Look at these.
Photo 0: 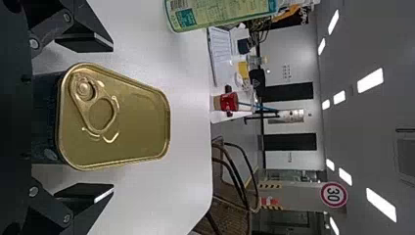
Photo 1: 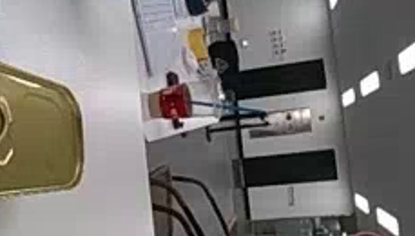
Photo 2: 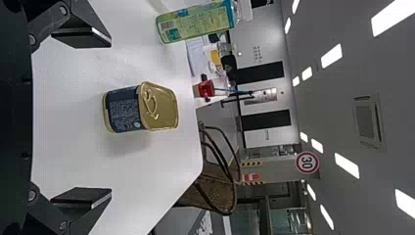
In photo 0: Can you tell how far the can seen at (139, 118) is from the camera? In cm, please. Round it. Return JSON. {"estimate_cm": 15}
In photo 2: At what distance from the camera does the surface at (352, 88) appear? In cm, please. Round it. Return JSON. {"estimate_cm": 385}
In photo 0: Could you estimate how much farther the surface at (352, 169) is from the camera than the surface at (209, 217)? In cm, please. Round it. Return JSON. {"estimate_cm": 446}
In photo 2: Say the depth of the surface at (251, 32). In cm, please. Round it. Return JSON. {"estimate_cm": 852}
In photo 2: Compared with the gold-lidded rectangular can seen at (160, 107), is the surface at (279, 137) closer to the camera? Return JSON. {"estimate": false}
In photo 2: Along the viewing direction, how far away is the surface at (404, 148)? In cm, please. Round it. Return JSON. {"estimate_cm": 272}
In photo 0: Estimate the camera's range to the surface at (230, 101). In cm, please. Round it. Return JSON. {"estimate_cm": 81}
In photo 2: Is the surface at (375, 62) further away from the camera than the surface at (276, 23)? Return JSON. {"estimate": false}
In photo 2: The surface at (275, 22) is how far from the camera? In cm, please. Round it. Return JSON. {"estimate_cm": 833}
